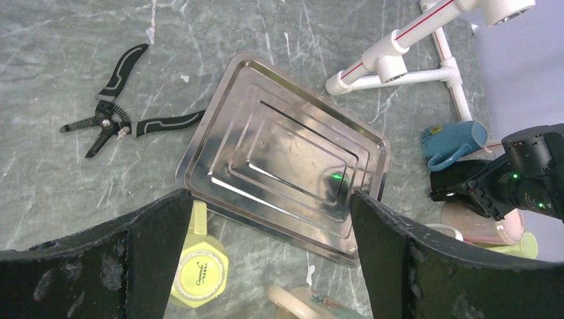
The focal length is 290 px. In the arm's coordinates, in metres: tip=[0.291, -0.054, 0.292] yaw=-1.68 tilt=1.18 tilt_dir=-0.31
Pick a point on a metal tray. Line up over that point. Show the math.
Metal tray: pixel (282, 155)
Spot straight below the gripper: (189, 218)
Offset right in the picture ~ 0.139 m
Offset up in the picture ~ 0.106 m
Picture right, in the arm's axes = (cos(yaw), sin(yaw)) = (cos(-1.68), sin(-1.68)) = (-0.109, -0.994)
Picture up, in the arm's axes = (-sin(yaw), cos(yaw)) = (0.994, -0.109)
Move = offset right * picture right + offset up * picture up = 0.139 * (-0.109, -0.994) + 0.106 * (0.994, -0.109) = (0.090, -0.150) m
Goal = tip + move = (0.291, -0.054) + (0.090, -0.150) = (0.381, -0.204) m
Distance to move = sqrt(0.090**2 + (-0.150)**2) = 0.175 m
Lined up before moving (within 0.02 m)? 0.175 >= 0.02, so no
